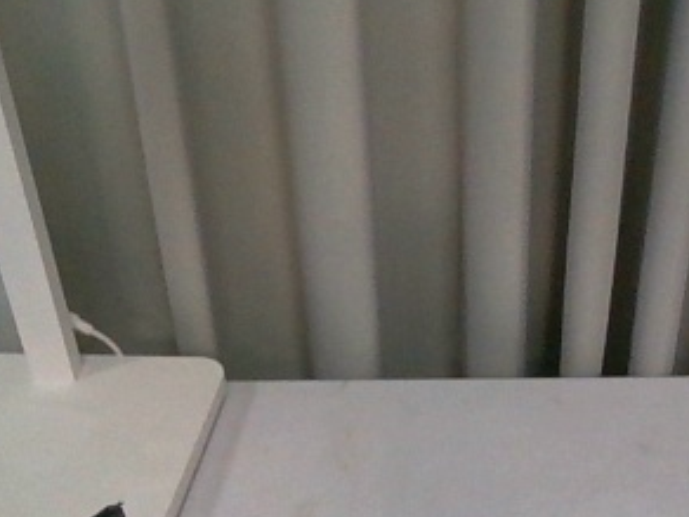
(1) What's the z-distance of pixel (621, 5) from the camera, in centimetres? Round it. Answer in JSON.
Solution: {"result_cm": 50}
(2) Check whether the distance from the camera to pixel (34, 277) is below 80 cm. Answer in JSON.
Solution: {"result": true}
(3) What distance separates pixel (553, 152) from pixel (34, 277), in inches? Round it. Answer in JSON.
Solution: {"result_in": 12}
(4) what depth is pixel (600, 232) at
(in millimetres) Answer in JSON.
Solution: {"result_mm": 562}
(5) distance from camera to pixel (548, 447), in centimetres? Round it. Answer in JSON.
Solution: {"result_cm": 53}
